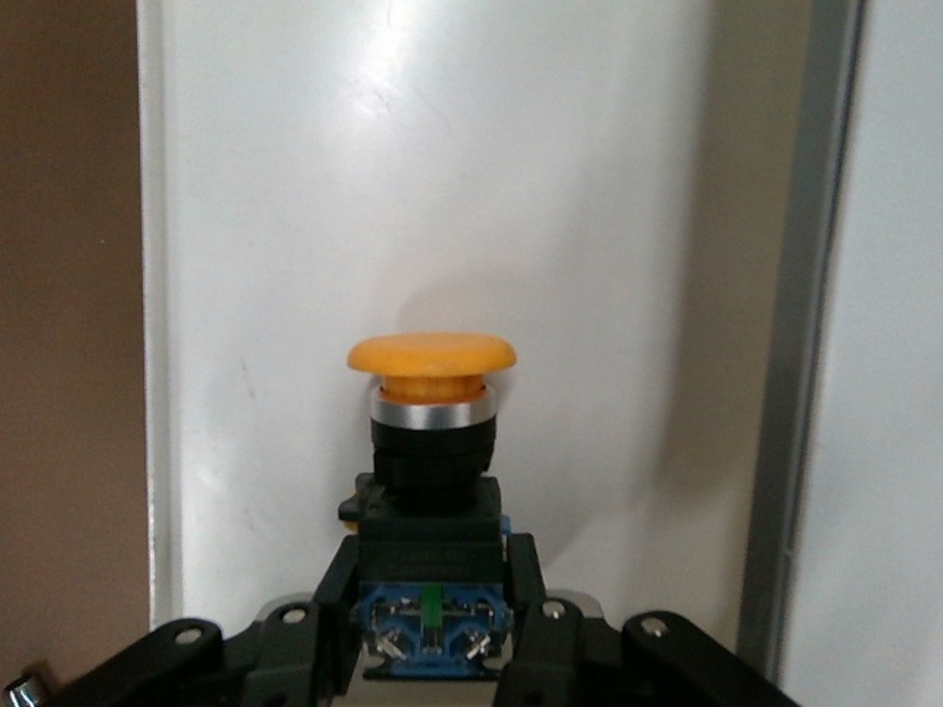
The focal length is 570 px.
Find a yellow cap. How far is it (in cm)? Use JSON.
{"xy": [428, 367], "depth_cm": 12.3}
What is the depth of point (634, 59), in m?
0.151
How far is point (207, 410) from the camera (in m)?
0.161
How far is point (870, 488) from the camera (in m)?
0.095
